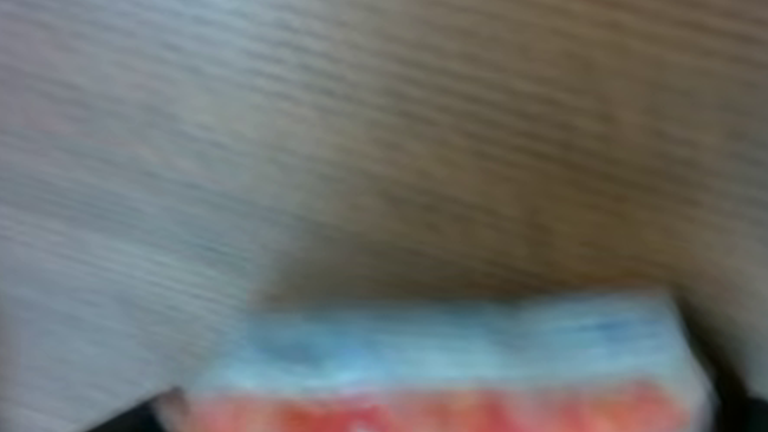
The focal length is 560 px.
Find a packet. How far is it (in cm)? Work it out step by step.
Position in the image: (442, 427)
Opposite edges: (189, 411), (709, 411)
Apparent size = 709 − 189 = 520 px
Physical size ≈ 7.1 cm
Depth = focal length × physical size ÷ apparent size = 560 × 7.1 ÷ 520 = 7.6 cm
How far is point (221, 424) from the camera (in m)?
0.076
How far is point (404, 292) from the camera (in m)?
0.098
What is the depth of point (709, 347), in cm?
9.4
